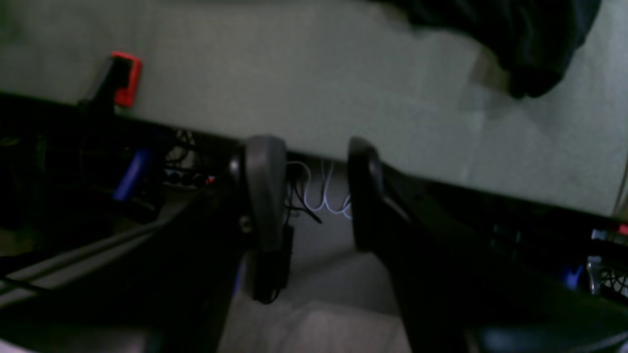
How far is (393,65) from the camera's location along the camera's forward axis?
0.182m

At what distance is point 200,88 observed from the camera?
7.28 inches

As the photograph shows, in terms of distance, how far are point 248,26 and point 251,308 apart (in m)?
0.993

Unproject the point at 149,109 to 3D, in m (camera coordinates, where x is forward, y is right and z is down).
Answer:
(0.186, -0.115, -0.047)

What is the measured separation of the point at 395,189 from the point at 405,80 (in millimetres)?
128

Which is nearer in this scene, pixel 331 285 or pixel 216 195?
pixel 216 195

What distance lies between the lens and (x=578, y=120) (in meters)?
0.184

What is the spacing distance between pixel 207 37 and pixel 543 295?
8.34 inches

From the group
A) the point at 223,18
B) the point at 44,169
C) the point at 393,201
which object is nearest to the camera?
the point at 393,201

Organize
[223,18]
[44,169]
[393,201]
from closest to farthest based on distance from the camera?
[393,201] < [223,18] < [44,169]

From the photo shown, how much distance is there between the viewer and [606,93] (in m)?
0.183

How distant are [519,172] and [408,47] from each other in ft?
0.378

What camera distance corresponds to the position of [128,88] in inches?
7.11

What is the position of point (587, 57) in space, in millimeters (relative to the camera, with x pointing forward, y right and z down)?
(182, 187, -83)

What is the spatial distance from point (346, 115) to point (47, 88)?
0.695 ft

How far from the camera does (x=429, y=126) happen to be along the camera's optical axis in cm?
18.4

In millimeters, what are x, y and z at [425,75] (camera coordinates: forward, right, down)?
(182, 75, -69)

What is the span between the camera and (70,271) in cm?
15.8

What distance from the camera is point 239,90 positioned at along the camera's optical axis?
0.184 m

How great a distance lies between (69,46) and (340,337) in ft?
3.515

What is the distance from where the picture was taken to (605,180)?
18.6 centimetres

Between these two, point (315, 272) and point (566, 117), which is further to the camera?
point (315, 272)

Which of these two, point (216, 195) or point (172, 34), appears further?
point (172, 34)
